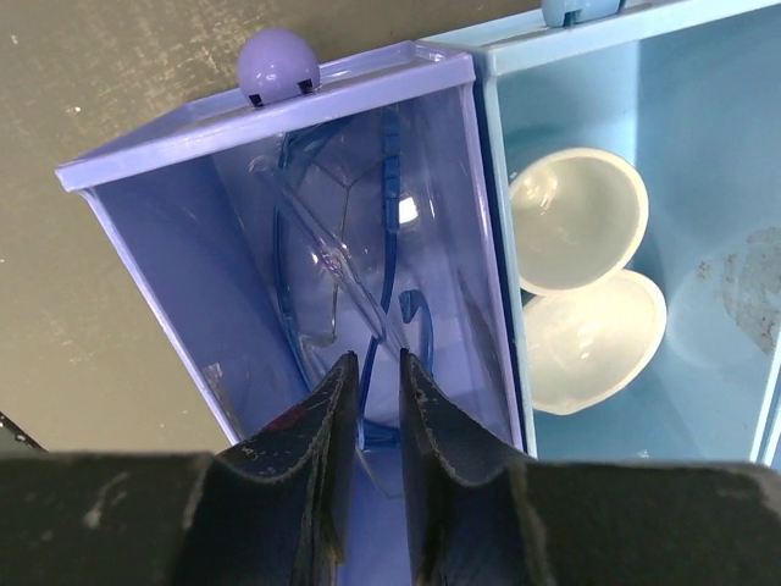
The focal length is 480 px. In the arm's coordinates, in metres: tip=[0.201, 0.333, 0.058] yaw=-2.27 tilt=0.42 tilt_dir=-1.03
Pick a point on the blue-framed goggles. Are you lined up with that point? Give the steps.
Blue-framed goggles: at (354, 244)
Where the gripper would land: (364, 303)
Offset right in the picture ~ -0.004 m
Offset up in the picture ~ 0.024 m
Picture right, in the arm's axes = (cos(yaw), sin(yaw)) = (cos(-2.27), sin(-2.27)) = (-0.644, -0.765)
Picture up, in the arm's axes = (-sin(yaw), cos(yaw)) = (0.765, -0.644)
Move = offset right * picture right + offset up * picture up = -0.004 * (-0.644, -0.765) + 0.024 * (0.765, -0.644) = (0.021, -0.012) m
Goal = tip + move = (0.201, 0.333) + (0.021, -0.012) = (0.222, 0.321) m
Length of the move = sqrt(0.021**2 + (-0.012)**2) = 0.024 m
Lined up (within 0.02 m)? 0.024 >= 0.02, so no
